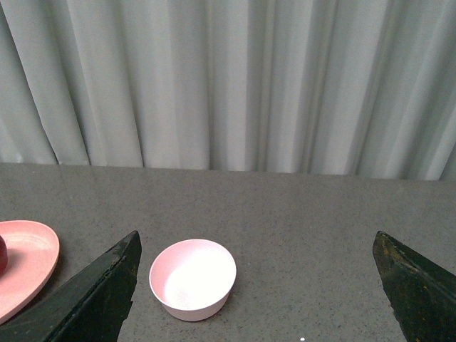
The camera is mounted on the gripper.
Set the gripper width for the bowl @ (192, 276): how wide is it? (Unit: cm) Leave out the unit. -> 11.7
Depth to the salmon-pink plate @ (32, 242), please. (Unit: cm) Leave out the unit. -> 49.3
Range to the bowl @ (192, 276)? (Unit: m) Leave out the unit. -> 0.439
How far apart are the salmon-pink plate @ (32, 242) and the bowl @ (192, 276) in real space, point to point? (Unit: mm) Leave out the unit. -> 296
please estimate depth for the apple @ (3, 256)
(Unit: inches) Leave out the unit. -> 17.1
